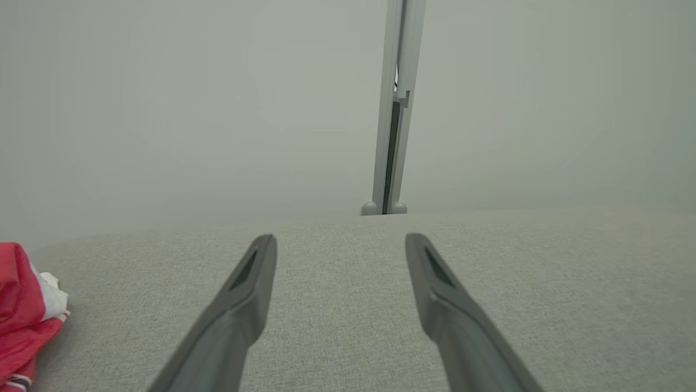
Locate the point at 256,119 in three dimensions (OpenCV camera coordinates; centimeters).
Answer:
(-19.2, -16.1, 69.7)

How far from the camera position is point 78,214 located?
70.9 cm

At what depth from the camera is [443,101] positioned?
0.739m

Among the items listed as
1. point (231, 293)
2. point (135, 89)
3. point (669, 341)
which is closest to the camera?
point (231, 293)

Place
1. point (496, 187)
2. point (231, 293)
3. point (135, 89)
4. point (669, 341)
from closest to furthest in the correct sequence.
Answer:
point (231, 293)
point (669, 341)
point (135, 89)
point (496, 187)

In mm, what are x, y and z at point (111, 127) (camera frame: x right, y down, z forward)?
(-475, -139, 654)

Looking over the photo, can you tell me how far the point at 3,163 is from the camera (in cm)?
64.0

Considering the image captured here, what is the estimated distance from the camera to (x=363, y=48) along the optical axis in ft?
2.226

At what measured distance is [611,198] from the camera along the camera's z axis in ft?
2.940

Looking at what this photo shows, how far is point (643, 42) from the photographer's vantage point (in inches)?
28.78

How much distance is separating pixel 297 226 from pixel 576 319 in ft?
1.067

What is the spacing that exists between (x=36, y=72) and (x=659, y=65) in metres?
1.334

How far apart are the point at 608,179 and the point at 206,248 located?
3.327 ft

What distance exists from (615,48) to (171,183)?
3.427 feet

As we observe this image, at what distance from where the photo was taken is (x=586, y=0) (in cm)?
68.7

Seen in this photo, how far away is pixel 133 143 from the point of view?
2.208ft

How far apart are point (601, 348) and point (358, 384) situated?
0.668 ft

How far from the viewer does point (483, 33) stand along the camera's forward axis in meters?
0.692

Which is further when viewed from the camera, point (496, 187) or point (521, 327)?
point (496, 187)

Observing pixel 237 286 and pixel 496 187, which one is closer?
pixel 237 286

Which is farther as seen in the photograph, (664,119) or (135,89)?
(664,119)

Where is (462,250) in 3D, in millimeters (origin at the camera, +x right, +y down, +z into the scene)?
(136, 65, 379)

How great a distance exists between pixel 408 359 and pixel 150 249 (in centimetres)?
32.0
